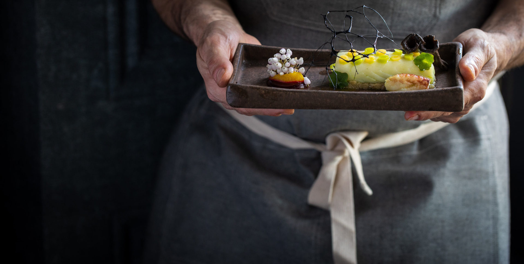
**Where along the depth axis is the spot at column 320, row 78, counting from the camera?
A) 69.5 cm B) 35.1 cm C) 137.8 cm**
A

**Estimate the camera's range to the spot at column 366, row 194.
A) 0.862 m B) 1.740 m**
A

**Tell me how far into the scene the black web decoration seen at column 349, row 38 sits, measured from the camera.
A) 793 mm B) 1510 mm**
A

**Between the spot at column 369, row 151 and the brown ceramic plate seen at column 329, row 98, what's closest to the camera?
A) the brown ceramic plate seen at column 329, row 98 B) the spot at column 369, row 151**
A

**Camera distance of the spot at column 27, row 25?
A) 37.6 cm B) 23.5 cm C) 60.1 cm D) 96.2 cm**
D

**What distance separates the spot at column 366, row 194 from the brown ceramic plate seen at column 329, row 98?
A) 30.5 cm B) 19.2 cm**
A

